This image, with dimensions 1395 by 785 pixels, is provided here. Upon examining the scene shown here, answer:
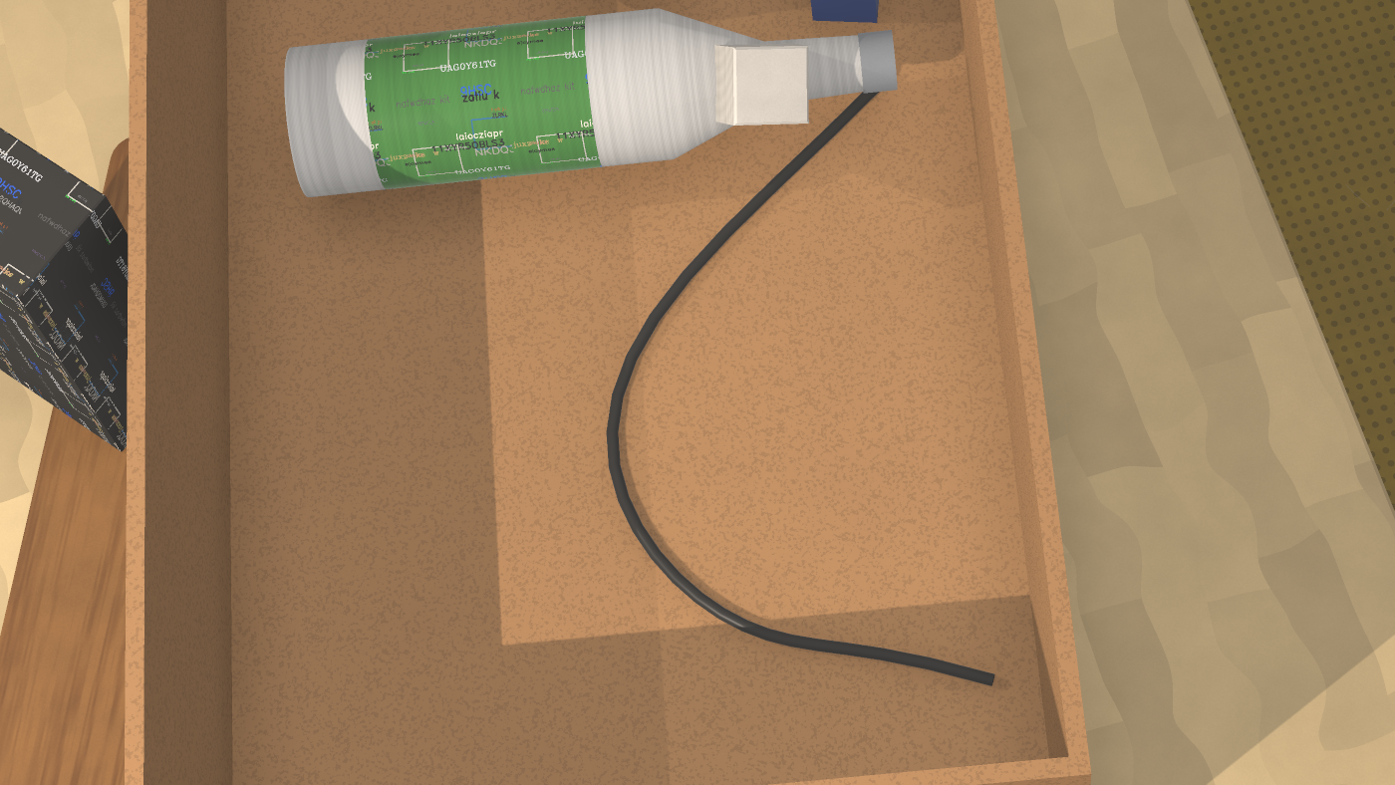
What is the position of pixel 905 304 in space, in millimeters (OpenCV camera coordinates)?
(103, -44, 1546)

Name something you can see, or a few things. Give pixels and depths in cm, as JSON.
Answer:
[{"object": "cube", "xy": [761, 84], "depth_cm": 150.8}]

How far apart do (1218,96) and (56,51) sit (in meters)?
0.61

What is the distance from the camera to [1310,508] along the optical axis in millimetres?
1488

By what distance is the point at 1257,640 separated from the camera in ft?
4.80

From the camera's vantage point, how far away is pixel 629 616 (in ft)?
4.90

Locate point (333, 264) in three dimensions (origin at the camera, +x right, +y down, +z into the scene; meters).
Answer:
(-0.185, -0.065, 1.584)

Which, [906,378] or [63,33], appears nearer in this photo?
[906,378]

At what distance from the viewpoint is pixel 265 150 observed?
63.54 inches

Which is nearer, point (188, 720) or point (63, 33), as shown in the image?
point (188, 720)

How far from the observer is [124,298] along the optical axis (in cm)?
147.3

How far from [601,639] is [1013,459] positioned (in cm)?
21.6

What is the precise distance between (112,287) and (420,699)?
0.24 m

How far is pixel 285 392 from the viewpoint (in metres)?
1.56

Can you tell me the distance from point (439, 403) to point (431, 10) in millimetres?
227

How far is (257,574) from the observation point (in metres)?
1.52

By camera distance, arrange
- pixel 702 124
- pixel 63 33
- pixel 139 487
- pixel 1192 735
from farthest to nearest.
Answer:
pixel 63 33 → pixel 702 124 → pixel 1192 735 → pixel 139 487

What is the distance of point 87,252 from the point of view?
1.42m
